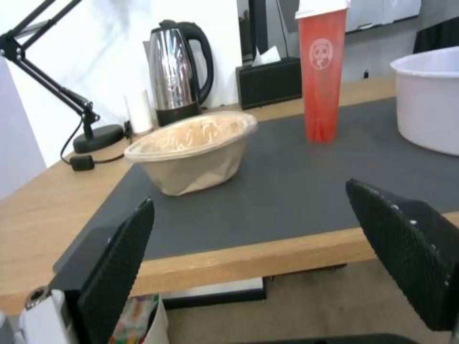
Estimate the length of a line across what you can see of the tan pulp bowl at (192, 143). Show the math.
Physical size ≈ 12.9 cm
Endpoints: (184, 119), (207, 187)
Size in pixels = √((207 - 184)² + (187 - 119)²) = 72 px
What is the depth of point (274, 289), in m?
1.315
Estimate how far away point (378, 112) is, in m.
0.535
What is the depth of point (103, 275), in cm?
8.1
